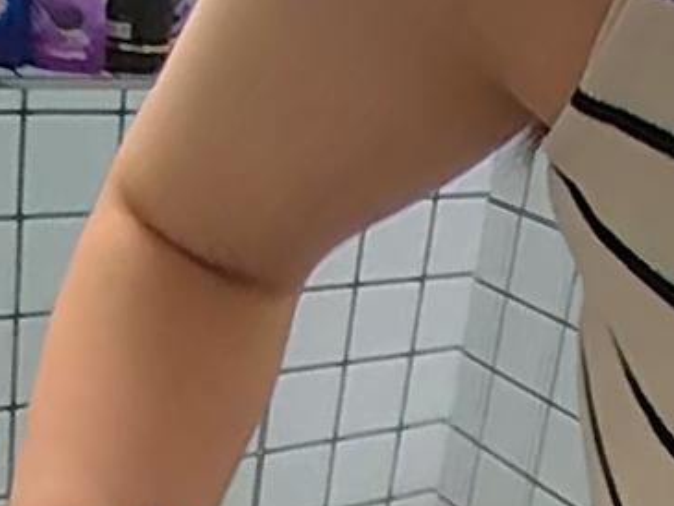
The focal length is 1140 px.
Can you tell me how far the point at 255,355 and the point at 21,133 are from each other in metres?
0.711

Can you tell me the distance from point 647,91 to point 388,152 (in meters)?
0.088

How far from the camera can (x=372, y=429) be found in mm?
1357

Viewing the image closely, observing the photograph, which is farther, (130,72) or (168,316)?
(130,72)

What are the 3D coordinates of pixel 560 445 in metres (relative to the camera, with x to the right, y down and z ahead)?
(0.246, 0.214, 1.274)

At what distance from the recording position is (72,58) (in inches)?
40.72

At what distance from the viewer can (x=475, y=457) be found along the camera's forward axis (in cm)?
138.7

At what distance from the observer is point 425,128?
0.270 meters

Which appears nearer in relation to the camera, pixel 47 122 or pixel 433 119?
pixel 433 119

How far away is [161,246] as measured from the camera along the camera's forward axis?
0.347 meters

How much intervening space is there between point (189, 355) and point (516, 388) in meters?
1.026

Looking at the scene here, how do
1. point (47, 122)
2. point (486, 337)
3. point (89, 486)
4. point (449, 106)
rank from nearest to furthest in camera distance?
point (449, 106) → point (89, 486) → point (47, 122) → point (486, 337)

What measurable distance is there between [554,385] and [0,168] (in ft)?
2.124

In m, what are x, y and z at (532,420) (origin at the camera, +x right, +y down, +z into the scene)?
(0.221, 0.190, 1.306)

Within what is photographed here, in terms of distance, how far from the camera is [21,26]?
3.446 feet

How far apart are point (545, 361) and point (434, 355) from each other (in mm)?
131

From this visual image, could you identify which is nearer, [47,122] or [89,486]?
[89,486]

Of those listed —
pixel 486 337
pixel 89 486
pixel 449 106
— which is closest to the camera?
pixel 449 106

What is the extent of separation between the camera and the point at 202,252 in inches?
13.45

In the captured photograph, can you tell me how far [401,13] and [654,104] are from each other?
69 mm

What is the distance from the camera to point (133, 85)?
1.057 m

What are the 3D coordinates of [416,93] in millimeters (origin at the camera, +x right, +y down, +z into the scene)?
(18, -36, 263)

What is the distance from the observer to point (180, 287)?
13.64 inches
